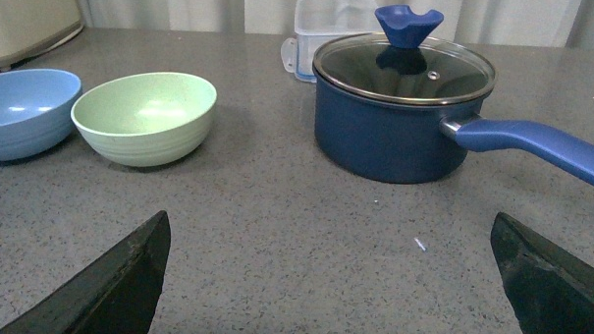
[request] Which border of the image, left or right, is nearer to the long handle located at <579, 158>? Format: JSON
[reply] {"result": "right"}
[request] If the camera were level and pointing due south, would the green bowl located at <143, 120> be toward the west or east? Format: JSON
[reply] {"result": "east"}
[request] If someone said the camera shows the long handle on the gripper's right, would you disagree or agree? Format: JSON
[reply] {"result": "agree"}
